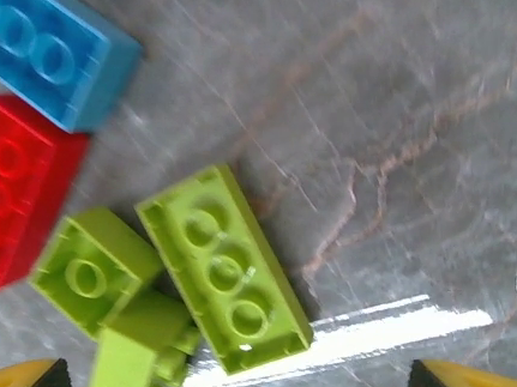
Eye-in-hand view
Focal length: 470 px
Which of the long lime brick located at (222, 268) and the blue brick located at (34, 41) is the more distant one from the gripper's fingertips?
The blue brick.
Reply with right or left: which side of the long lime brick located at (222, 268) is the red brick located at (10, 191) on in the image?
Left.
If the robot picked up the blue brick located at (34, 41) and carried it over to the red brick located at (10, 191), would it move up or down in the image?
Down.
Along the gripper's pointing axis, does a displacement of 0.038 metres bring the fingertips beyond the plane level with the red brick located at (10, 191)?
No.
